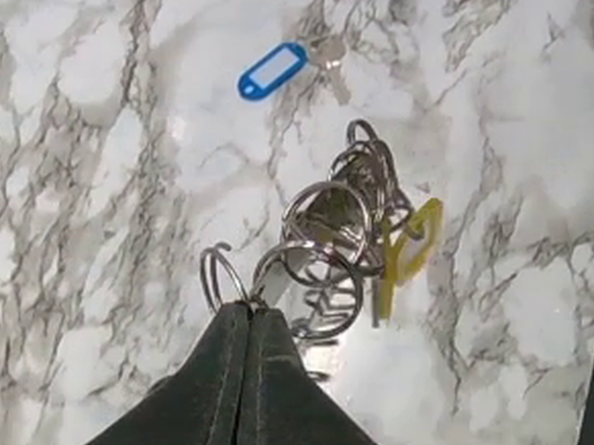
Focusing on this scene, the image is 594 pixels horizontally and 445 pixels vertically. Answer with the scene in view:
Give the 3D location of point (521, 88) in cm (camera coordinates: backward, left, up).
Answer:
(-47.5, -13.3, 7.9)

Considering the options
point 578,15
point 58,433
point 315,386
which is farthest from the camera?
point 578,15

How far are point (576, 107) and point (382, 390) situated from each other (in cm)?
20.2

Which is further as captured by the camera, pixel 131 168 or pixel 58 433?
pixel 131 168

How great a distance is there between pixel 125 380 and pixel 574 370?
0.234 meters

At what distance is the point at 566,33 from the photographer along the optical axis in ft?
1.601

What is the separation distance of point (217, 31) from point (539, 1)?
0.670 ft

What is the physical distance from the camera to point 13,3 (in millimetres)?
544

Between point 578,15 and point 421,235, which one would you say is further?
point 578,15

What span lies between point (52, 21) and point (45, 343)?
22.4cm

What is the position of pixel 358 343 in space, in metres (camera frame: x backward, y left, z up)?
(-0.423, -0.032, -0.064)

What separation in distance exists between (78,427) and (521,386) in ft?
0.758

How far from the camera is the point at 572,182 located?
0.448 meters

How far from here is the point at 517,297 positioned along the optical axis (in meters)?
0.425

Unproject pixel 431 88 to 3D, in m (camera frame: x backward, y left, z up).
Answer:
(-0.482, -0.081, 0.080)

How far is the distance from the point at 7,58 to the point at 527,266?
1.166 ft

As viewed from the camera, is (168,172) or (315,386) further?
(168,172)

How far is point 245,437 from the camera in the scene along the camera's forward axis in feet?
0.283

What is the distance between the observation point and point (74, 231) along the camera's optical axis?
1.534 feet

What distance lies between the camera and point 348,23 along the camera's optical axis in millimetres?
508

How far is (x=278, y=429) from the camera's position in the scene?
88mm

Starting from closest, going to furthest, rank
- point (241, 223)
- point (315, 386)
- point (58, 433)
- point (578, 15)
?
point (315, 386) < point (58, 433) < point (241, 223) < point (578, 15)

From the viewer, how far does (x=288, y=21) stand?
513 mm
